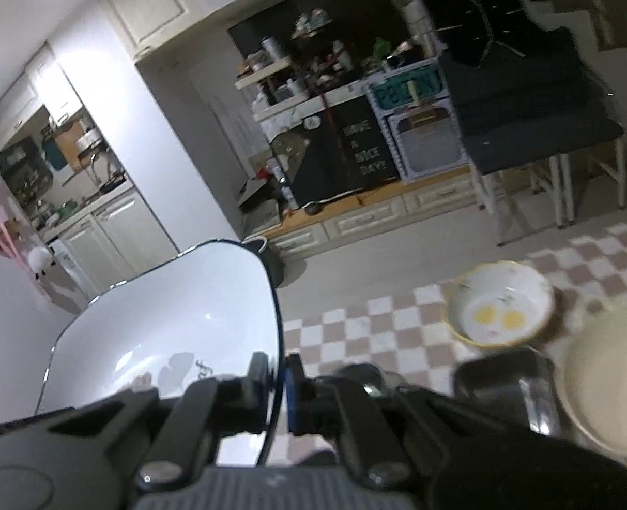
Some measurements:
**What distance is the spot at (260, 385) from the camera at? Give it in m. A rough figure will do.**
0.1 metres

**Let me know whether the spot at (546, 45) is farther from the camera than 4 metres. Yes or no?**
No

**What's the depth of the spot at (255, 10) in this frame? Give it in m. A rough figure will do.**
1.8 metres

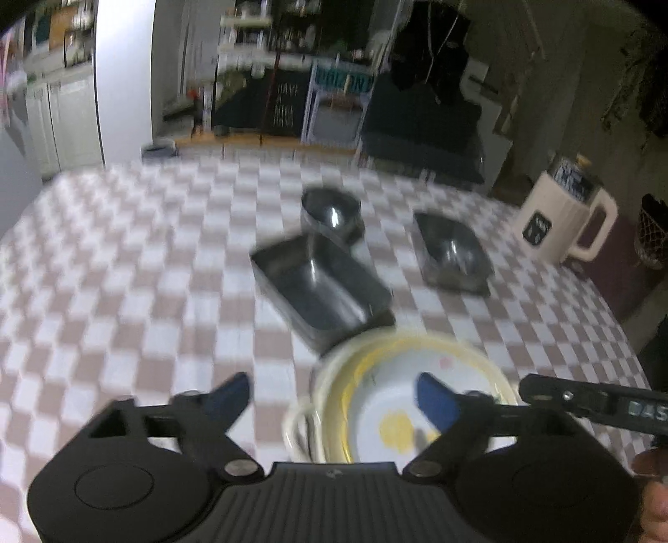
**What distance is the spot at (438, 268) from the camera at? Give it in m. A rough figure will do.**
0.4 metres

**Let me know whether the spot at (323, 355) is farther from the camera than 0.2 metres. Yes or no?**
Yes

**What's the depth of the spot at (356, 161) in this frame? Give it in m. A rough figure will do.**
2.0 metres

